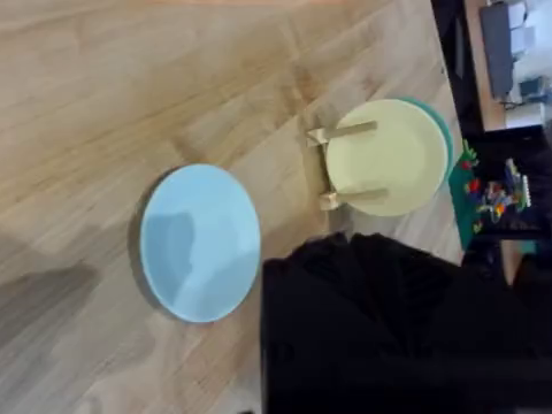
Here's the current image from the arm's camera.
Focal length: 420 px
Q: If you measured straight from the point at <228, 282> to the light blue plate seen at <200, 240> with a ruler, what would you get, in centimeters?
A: roughly 4.1 centimeters
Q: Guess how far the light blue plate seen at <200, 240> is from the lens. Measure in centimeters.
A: roughly 30.1 centimeters
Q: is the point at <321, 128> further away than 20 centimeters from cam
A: yes
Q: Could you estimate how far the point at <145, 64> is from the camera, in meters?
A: roughly 0.282 meters
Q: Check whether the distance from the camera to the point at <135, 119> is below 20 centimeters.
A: no
